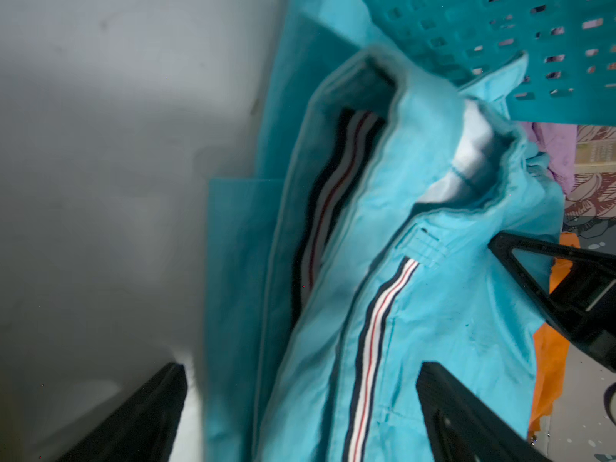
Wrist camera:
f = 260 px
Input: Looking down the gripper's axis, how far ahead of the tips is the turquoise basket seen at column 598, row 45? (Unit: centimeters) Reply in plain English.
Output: About 8.0 centimetres.
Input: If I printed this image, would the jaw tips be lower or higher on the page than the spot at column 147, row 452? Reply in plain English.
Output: The jaw tips are higher in the image.
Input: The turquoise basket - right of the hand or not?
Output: Yes.
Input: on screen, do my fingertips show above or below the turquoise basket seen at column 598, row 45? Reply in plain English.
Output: The fingertips appear below the turquoise basket seen at column 598, row 45 in the frame.
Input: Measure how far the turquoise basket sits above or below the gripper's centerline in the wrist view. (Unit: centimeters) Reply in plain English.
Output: Moving 10.4 centimetres up aligns it.
